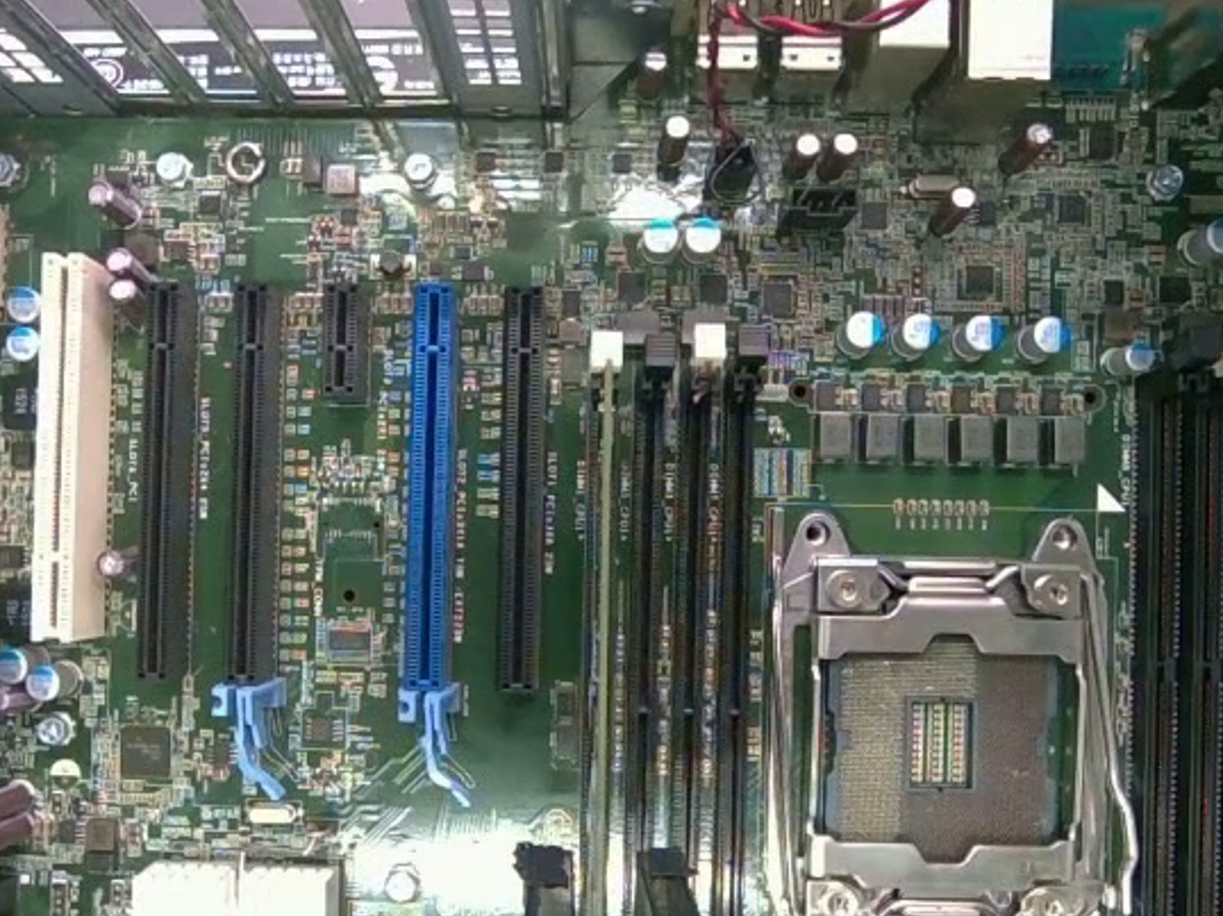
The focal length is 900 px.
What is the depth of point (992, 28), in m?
0.175
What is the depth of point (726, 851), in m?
0.203
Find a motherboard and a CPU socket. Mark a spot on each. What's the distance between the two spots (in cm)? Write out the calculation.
Motherboard: at (519, 483), depth: about 20.4 cm
CPU socket: at (949, 794), depth: about 20.0 cm
Difference across the image: about 11.9 cm
Depth difference = 20.4 - 20.0 = 0.4 cm
Total distance = sqrt(difference across the image^2 + depth difference^2) = sqrt(11.9^2 + 0.4^2) = 11.9 cm
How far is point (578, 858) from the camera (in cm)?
20.4
